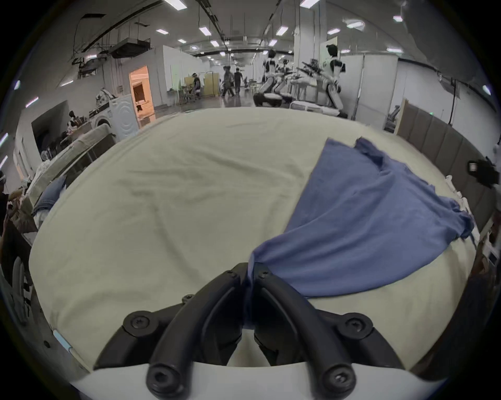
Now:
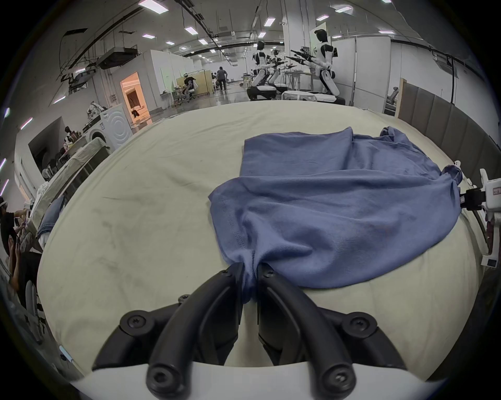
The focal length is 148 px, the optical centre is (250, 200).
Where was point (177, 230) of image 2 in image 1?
[231, 200]
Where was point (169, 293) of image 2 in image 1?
[233, 251]
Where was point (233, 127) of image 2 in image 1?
[257, 127]
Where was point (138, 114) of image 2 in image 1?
[141, 109]
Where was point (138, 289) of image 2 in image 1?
[192, 252]
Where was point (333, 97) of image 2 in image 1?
[337, 111]
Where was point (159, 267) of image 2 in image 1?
[217, 230]
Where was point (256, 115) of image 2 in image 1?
[275, 120]
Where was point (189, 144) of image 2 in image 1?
[219, 136]
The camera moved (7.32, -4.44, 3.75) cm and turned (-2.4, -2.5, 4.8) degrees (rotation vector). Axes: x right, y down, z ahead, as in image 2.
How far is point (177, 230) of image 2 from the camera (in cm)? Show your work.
In image 1: (231, 200)
Lens distortion: too large to triangulate
Depth by eye ≈ 16.7 cm
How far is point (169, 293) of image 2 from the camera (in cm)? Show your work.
In image 1: (233, 251)
Lens distortion: too large to triangulate
Depth by eye ≈ 11.4 cm
